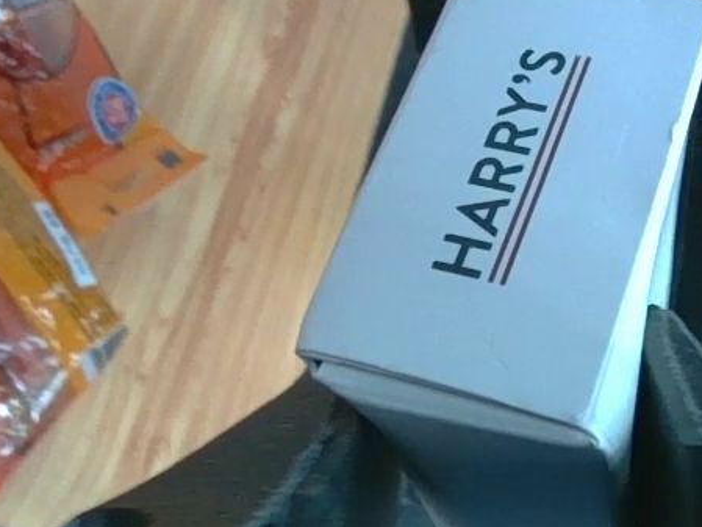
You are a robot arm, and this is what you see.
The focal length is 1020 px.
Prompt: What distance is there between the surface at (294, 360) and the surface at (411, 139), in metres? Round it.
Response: 0.36 m.

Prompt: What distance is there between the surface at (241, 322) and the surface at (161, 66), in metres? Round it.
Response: 0.11 m.

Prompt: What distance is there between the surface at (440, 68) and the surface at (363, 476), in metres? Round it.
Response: 0.04 m.

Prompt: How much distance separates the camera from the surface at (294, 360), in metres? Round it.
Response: 0.46 m.

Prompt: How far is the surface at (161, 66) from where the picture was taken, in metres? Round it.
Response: 0.45 m.

